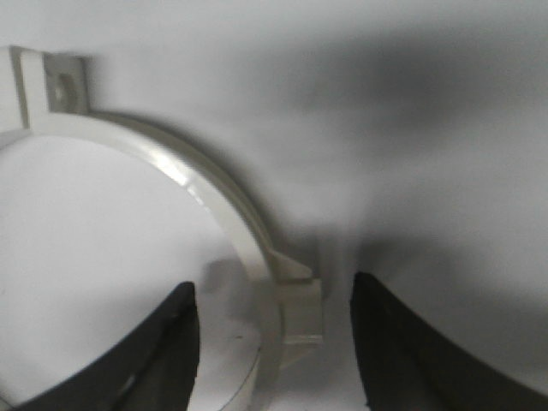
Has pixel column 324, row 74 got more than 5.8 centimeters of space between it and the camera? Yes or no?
Yes.

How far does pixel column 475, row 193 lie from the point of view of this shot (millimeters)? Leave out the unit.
123

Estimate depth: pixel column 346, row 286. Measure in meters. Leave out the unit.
0.130

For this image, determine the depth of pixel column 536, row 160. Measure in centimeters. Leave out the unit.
12.0

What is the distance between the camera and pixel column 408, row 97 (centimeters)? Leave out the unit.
12.0

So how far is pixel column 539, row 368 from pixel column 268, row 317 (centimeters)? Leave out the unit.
8.8

